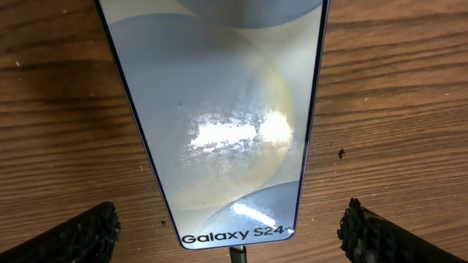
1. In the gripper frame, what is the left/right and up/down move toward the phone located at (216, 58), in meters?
Left by 0.01 meters and up by 0.06 meters.
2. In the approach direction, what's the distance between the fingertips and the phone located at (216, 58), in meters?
0.02 meters.
